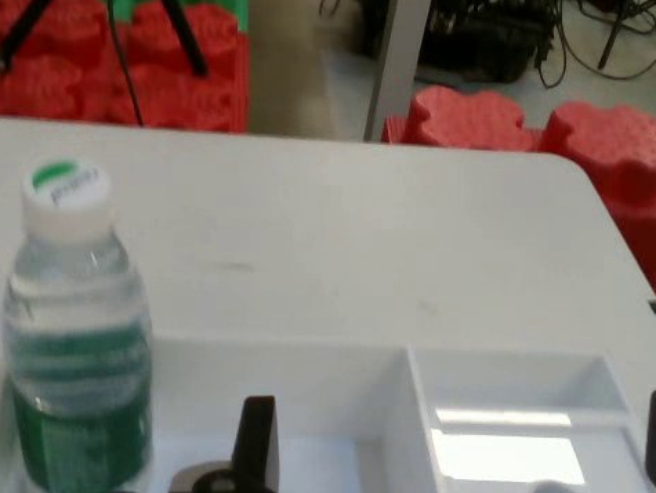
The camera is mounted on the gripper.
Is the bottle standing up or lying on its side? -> The bottle is standing upright.
closer one? point (177, 6) / point (623, 438) -> point (623, 438)
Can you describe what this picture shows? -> A clear bottle with a green label and white cap stands at the left by a white divided tray on a pale table, with chunky red block-like pieces and dark equipment with cables behind it.
Can you tell if the box seen at (416, 377) is closer to the camera than point (470, 14)? True or false? -> true
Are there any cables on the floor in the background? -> Yes, there are dark cables on the floor in the background.
